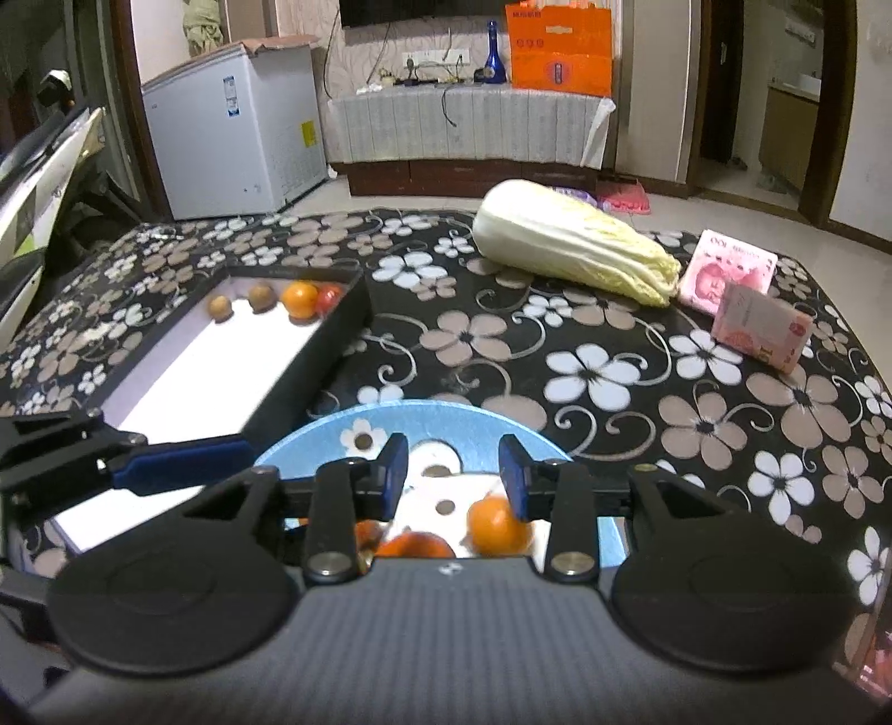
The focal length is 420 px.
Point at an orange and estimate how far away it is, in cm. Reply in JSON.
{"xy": [299, 298], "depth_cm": 34.6}
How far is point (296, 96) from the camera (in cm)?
172.3
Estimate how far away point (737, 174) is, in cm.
227.5
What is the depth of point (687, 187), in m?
1.808
